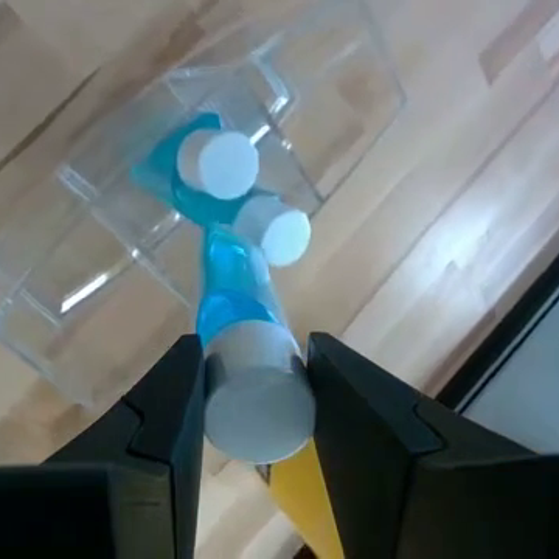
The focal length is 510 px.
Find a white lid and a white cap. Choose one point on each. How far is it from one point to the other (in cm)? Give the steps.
White lid: pixel (272, 224), depth ≈ 18.3 cm
White cap: pixel (216, 154), depth ≈ 16.6 cm
Gap across the image ≈ 2.9 cm
Depth gap = 18.3 - 16.6 = 1.7 cm
Straight-line distance = √(gap across the image² + depth gap²) = √(2.9² + 1.7²) = 3.4 cm
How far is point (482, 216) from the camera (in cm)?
37.6
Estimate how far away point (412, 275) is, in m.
0.364
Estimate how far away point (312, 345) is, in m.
0.100
